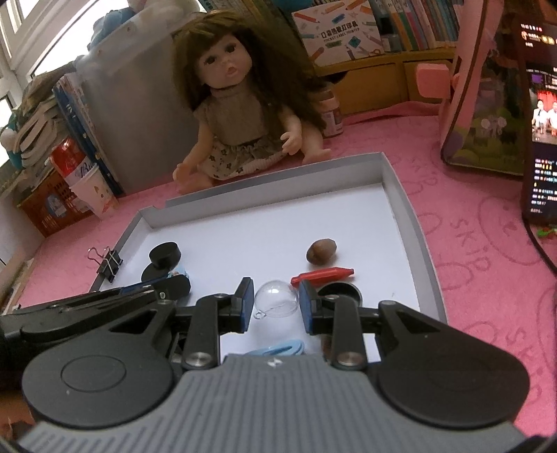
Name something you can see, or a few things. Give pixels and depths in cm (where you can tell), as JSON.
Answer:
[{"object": "light blue clip", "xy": [279, 348], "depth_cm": 14.7}, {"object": "black round cap", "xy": [343, 293]}, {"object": "clear plastic half-dome", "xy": [277, 300]}, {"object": "brown nut", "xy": [322, 250], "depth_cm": 19.1}, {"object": "lit phone", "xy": [541, 139]}]

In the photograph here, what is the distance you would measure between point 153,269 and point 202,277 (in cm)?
6.3

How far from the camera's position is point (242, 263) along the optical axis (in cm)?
22.6

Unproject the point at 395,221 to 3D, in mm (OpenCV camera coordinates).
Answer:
(99, -1, 200)

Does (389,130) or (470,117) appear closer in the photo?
(470,117)

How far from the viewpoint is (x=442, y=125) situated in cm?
22.3

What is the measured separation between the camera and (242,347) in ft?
0.55

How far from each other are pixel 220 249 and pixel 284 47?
25.4 centimetres

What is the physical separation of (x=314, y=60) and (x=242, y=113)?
0.14 metres

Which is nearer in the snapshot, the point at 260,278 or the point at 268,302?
the point at 268,302

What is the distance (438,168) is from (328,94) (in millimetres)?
172

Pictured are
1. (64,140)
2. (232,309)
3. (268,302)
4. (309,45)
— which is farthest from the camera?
(64,140)

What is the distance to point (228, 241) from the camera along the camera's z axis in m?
0.25

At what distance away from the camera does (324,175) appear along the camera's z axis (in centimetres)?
24.7

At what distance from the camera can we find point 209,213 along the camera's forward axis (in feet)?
0.96

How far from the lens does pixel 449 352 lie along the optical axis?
0.05m

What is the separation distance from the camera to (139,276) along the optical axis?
25.8cm

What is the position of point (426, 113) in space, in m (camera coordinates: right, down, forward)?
(0.222, -0.161, 0.313)
